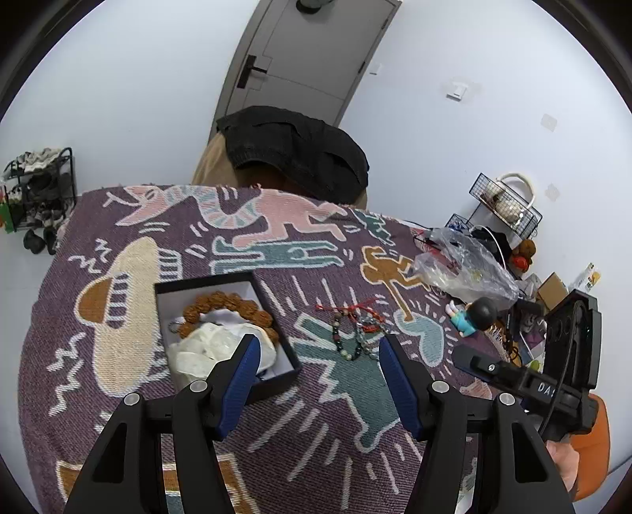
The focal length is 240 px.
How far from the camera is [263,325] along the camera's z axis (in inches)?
8.12

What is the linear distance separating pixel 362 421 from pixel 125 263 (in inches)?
13.51

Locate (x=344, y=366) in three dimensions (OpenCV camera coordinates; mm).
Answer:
(31, 107, 271)

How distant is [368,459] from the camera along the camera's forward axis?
19.1 cm

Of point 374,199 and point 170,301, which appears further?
point 374,199

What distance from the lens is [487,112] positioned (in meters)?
0.675

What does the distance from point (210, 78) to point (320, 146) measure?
42.59 inches

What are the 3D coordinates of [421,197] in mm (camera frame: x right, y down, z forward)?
(500, -373, 1058)

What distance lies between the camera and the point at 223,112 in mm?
1188

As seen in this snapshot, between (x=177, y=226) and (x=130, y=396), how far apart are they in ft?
1.077

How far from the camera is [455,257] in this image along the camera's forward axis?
0.499 meters

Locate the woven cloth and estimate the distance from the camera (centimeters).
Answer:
(316, 427), 20.5 centimeters

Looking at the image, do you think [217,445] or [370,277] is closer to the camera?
[217,445]

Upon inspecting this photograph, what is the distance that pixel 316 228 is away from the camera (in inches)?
18.63

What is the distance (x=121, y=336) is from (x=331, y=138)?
71.2 cm

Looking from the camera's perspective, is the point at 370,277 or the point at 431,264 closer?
the point at 370,277

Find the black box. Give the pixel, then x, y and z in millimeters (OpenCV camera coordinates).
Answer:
(276, 383), at (-34, 90, 186)

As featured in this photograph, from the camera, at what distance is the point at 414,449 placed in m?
0.212

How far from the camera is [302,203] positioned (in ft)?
1.577
